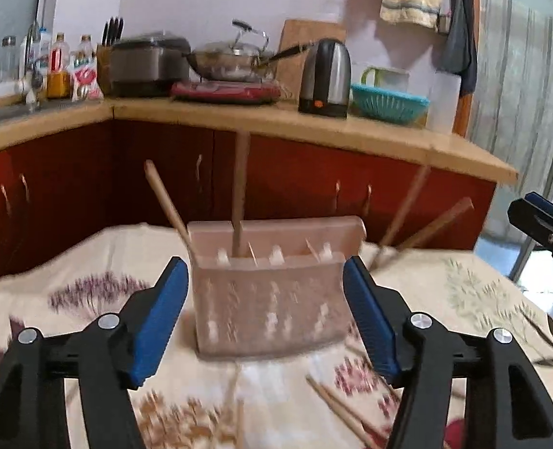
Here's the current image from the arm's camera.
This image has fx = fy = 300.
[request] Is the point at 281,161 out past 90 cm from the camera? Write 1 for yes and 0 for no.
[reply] 0
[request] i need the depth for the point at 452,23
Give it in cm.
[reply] ~76.8 cm
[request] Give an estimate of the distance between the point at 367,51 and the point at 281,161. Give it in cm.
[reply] ~69.8 cm
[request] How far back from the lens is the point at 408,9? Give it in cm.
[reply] ~78.6 cm
